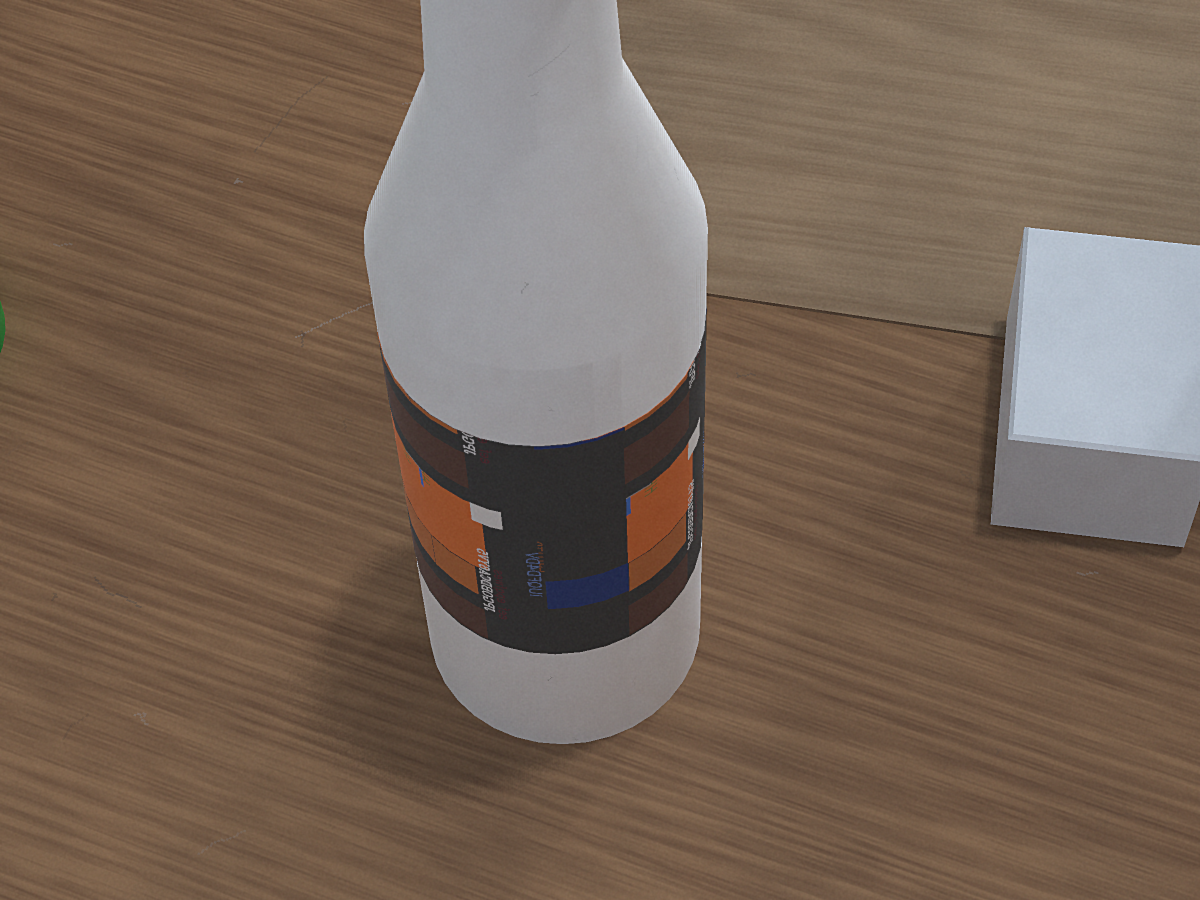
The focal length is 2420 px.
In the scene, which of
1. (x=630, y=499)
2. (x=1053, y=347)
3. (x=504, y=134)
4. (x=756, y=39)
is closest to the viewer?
(x=504, y=134)

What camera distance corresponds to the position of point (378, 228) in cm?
41.1

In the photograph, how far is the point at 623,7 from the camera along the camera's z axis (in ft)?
2.091

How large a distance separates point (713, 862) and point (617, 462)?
0.111m

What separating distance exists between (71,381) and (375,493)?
0.081 metres

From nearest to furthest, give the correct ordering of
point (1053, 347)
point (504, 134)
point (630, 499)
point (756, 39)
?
1. point (504, 134)
2. point (630, 499)
3. point (1053, 347)
4. point (756, 39)

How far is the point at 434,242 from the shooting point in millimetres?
396

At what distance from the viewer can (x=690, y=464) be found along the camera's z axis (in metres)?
0.459

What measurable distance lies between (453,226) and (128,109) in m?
0.257

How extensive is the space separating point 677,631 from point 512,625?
0.140 ft

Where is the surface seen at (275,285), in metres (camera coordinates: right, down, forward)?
(-0.079, -0.040, 0.590)

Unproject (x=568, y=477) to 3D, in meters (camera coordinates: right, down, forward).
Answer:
(-0.006, 0.005, 0.432)

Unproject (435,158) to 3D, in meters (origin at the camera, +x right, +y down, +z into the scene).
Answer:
(-0.026, -0.047, 0.388)

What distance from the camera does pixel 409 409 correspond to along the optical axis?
434 millimetres

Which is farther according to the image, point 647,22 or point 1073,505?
point 647,22

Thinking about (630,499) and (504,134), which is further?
(630,499)

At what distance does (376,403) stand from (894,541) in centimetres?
12.6

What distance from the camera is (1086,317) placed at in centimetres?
53.2

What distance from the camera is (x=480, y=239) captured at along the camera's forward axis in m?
0.391

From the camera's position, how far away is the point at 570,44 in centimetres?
36.4

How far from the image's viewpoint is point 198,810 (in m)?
0.512

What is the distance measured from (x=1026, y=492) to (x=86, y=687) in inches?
8.30

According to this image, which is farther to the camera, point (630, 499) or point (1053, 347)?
point (1053, 347)
